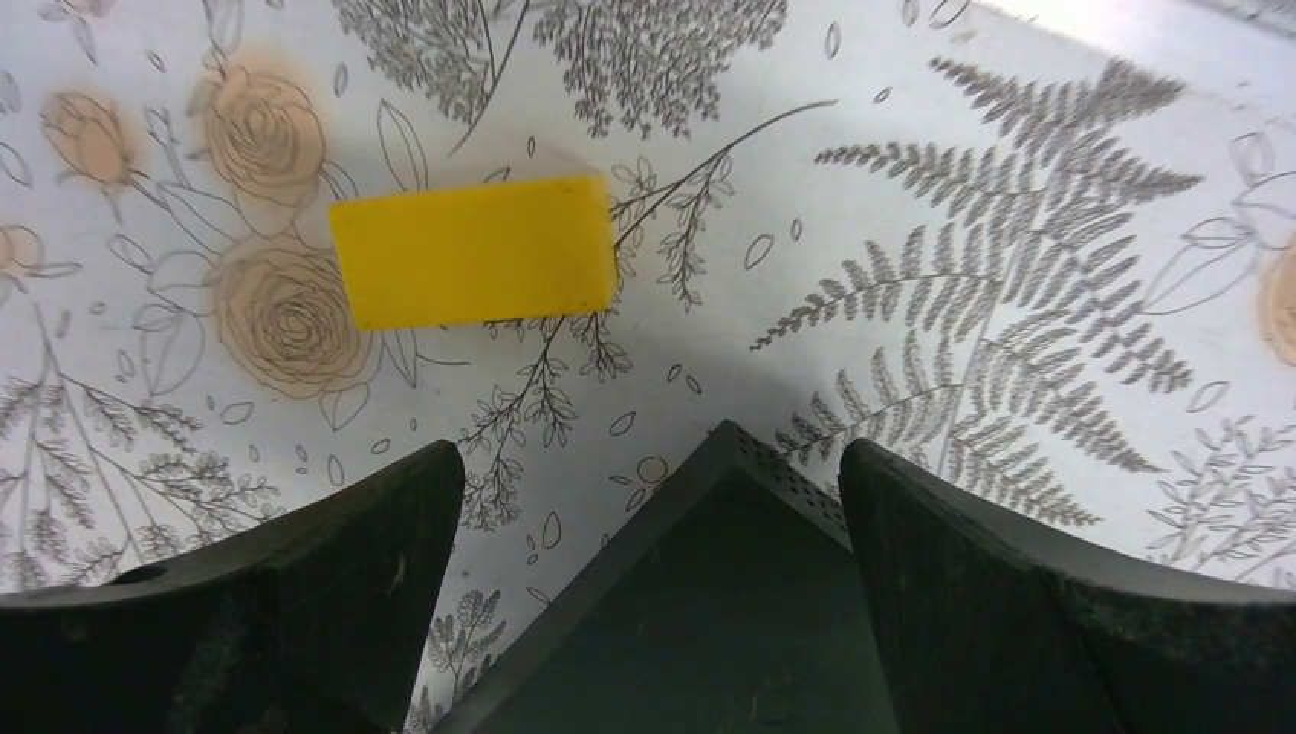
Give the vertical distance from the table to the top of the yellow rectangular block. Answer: 1.0 in
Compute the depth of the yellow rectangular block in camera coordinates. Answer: 4.8 in
